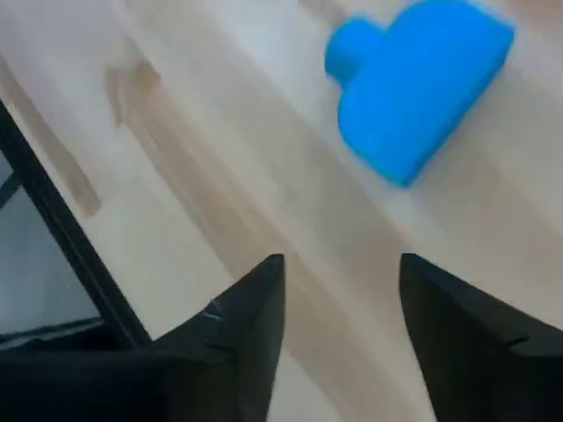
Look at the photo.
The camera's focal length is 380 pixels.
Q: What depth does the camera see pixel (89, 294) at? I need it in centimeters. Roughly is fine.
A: Approximately 23 cm.
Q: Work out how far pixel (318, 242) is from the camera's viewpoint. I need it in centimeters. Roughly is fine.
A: It's about 17 cm away.
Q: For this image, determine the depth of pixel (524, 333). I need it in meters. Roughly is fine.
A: The camera is 0.06 m from pixel (524, 333).
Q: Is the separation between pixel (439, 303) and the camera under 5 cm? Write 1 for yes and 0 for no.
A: 0
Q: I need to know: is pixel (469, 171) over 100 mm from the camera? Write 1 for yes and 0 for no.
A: 1
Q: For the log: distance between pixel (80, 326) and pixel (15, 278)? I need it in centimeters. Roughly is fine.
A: Estimated: 6 cm.
